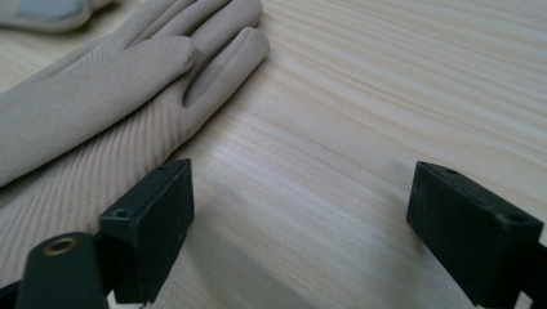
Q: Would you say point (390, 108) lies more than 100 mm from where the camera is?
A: Yes
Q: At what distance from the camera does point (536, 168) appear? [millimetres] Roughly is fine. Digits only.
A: 113
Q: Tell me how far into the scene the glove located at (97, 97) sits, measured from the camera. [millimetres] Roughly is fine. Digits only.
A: 120
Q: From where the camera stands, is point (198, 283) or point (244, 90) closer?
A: point (198, 283)
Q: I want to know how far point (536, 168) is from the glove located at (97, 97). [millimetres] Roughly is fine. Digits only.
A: 185
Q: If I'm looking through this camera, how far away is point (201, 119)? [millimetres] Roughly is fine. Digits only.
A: 125
